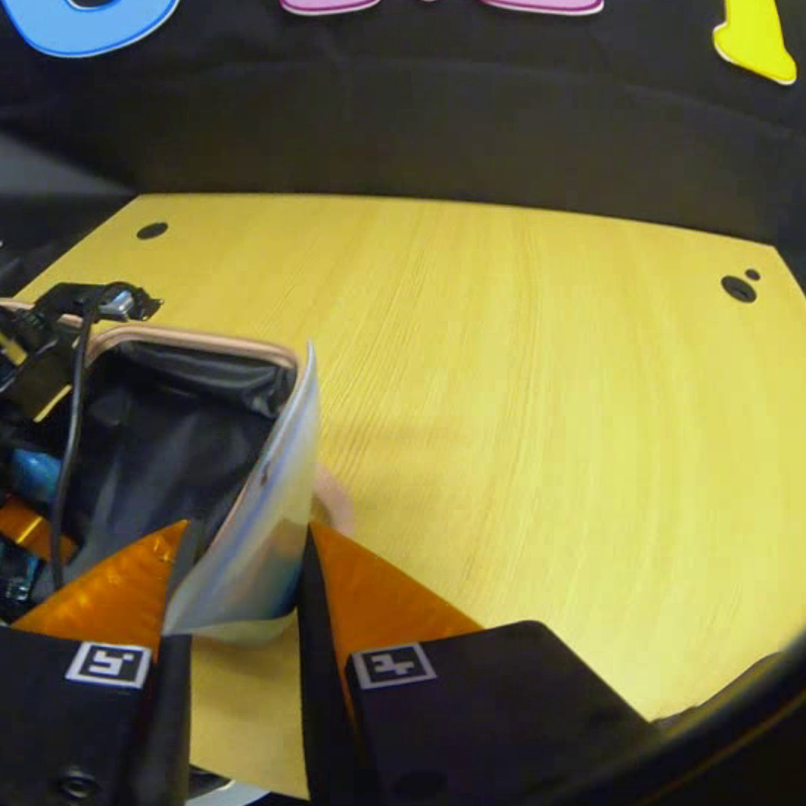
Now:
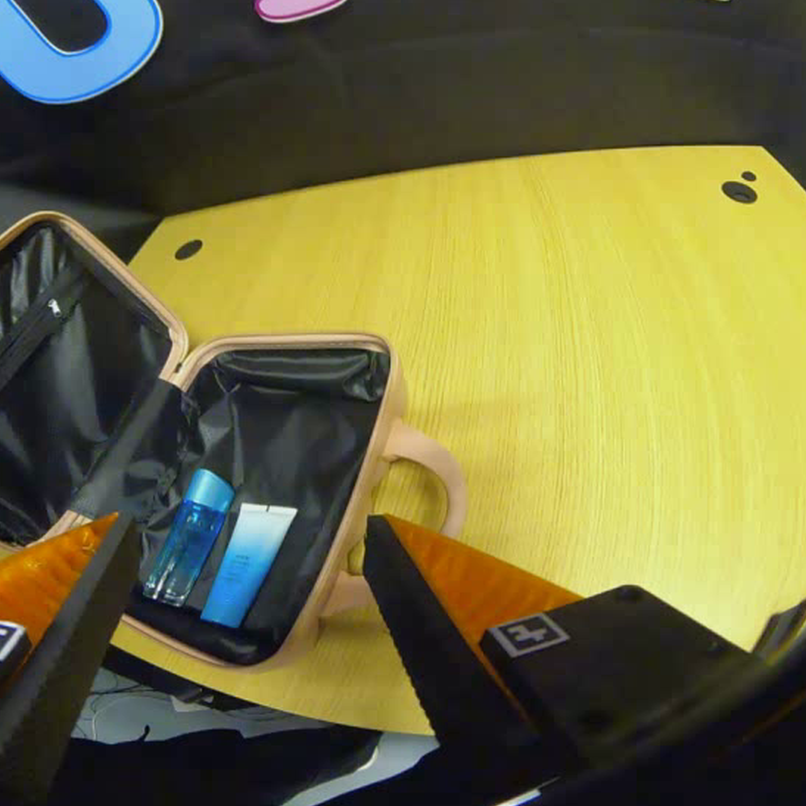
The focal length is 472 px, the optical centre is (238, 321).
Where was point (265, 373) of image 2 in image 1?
[167, 370]
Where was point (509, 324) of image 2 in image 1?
[457, 375]
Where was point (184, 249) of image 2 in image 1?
[148, 230]
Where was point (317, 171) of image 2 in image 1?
[303, 178]
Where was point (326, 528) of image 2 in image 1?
[197, 542]
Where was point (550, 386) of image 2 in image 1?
[485, 452]
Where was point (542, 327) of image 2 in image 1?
[494, 386]
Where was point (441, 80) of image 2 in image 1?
[456, 107]
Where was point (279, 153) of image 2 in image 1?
[268, 151]
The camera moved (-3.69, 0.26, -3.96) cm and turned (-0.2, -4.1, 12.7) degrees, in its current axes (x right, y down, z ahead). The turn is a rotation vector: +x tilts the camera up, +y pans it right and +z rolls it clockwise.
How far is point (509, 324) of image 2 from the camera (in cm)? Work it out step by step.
Same point in image 1: (457, 375)
Lens distortion: too large to triangulate
Depth by eye ≈ 41.6 cm
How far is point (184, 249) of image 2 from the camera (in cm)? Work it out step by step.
Same point in image 1: (148, 230)
Lens distortion: too large to triangulate
Depth by eye ≈ 78.4 cm
